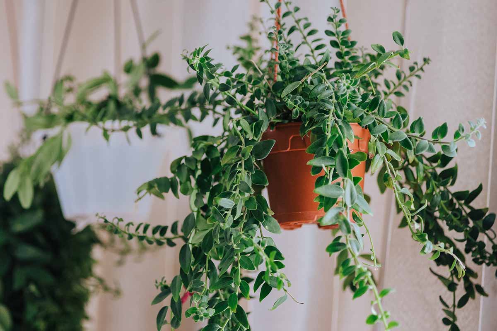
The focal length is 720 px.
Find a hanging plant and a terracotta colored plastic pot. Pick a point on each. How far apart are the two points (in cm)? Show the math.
Hanging plant: pixel (94, 114), depth: about 121.3 cm
Terracotta colored plastic pot: pixel (298, 175), depth: about 85.1 cm
Offset in the image plane: about 33.1 cm
Depth offset = 121.3 - 85.1 = 36.2 cm
Total distance = sqrt(offset in the image plane^2 + depth offset^2) = sqrt(33.1^2 + 36.2^2) = 49.1 cm
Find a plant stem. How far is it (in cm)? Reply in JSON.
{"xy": [405, 80], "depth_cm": 93.6}
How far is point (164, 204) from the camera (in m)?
1.522
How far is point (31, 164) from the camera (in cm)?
122.3
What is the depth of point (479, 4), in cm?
98.3
